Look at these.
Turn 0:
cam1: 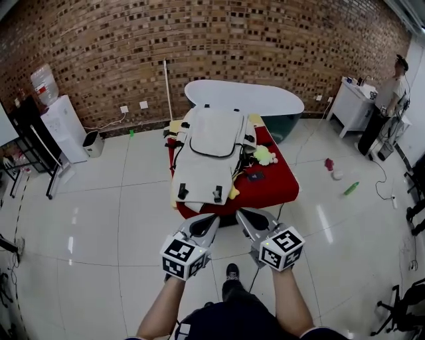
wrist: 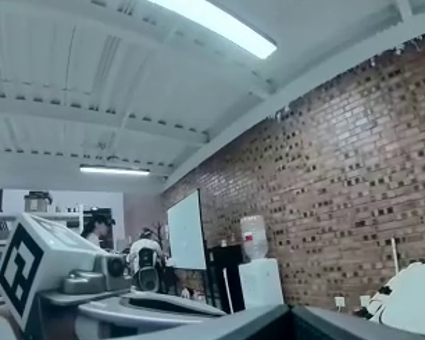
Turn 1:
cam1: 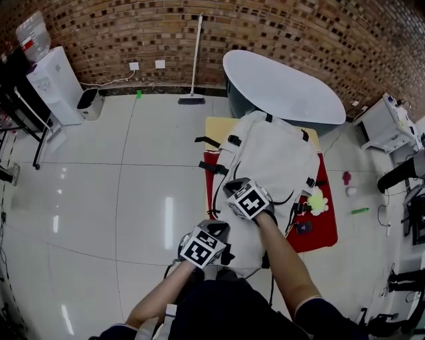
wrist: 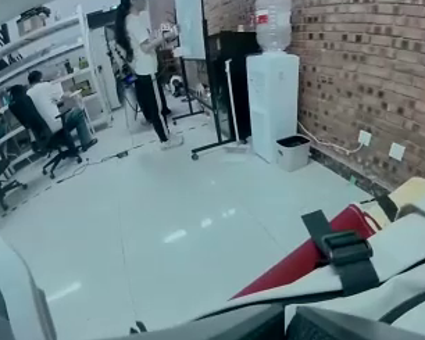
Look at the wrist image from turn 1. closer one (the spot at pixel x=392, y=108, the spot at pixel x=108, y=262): the spot at pixel x=392, y=108
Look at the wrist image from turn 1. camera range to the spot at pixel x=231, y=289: 3 feet
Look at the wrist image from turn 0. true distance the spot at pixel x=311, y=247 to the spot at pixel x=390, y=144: 4 feet
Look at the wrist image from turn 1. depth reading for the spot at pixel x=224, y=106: 6 feet
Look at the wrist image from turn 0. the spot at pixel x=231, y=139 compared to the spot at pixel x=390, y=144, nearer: the spot at pixel x=390, y=144
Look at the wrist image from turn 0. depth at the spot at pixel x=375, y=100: 4 feet
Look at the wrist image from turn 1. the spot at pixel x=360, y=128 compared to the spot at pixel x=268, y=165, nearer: the spot at pixel x=360, y=128
